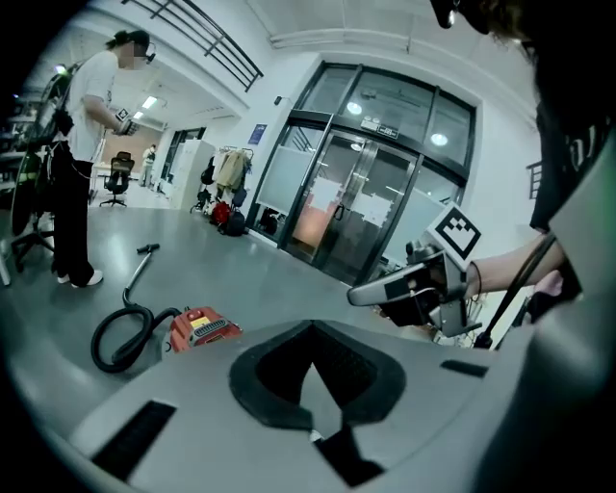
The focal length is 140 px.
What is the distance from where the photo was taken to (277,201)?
2772mm

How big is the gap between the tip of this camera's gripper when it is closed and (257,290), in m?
1.462

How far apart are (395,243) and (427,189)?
3.631 feet

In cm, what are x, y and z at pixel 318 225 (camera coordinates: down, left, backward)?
(-38.4, -11.4, -256.5)

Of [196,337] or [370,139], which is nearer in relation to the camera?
[196,337]

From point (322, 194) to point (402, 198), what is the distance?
1.342 m

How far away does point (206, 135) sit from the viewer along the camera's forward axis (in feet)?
9.392

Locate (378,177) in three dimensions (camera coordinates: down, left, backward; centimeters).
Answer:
(-115.8, -111.1, -215.2)

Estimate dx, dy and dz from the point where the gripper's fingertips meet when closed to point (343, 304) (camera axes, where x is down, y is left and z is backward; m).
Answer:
(0.711, -0.408, -1.718)

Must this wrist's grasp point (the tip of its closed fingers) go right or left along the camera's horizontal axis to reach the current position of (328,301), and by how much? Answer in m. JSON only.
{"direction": "right", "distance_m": 0.206}

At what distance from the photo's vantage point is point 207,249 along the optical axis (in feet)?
5.429

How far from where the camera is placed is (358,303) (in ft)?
0.612

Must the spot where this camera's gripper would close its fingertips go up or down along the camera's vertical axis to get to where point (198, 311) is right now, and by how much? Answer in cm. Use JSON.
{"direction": "down", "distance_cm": 17.9}

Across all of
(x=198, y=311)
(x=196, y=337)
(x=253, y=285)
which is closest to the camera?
(x=196, y=337)

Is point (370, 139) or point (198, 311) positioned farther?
point (370, 139)

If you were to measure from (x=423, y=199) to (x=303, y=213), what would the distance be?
82.43 inches

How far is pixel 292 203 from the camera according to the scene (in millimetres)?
2680

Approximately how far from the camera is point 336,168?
233.8cm

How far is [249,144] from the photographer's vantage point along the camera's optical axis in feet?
8.022

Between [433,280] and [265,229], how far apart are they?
9.976ft

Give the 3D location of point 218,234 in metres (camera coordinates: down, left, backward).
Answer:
(-0.221, 1.602, -2.254)

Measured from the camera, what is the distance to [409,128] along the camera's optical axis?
191.2cm

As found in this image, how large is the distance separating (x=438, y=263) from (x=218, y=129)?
4.710 meters

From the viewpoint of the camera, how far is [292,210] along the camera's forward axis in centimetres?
261.8

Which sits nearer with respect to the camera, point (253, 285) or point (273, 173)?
point (253, 285)

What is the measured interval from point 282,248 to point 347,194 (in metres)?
1.589

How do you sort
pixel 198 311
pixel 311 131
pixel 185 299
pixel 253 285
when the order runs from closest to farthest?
pixel 198 311, pixel 185 299, pixel 253 285, pixel 311 131
